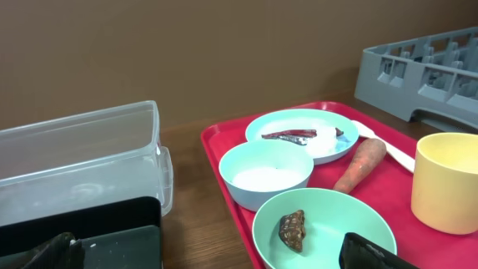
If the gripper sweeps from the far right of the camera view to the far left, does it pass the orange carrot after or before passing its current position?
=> Before
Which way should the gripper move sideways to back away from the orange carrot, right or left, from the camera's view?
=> Left
